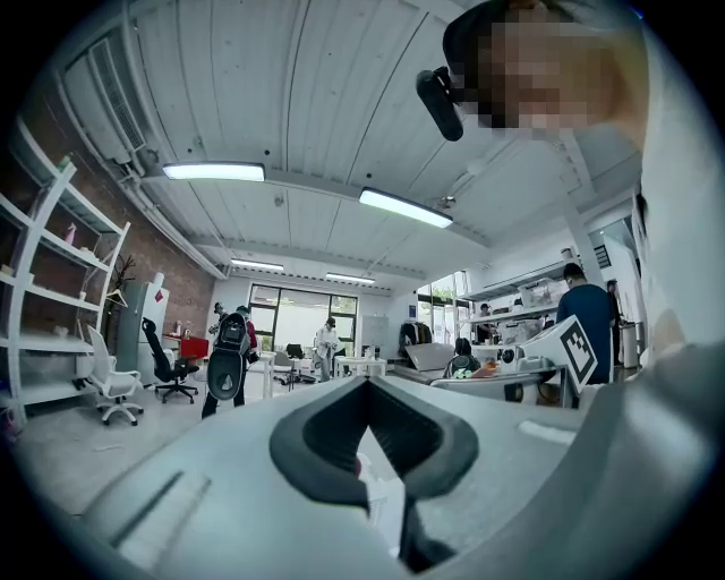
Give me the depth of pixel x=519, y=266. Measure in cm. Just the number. 537.1
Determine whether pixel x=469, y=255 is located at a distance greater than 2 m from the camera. Yes
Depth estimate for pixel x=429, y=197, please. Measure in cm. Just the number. 195.0
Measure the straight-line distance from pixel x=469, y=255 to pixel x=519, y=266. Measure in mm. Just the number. 4586
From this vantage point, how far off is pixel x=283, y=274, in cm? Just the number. 492.2
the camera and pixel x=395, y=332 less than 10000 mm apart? Yes
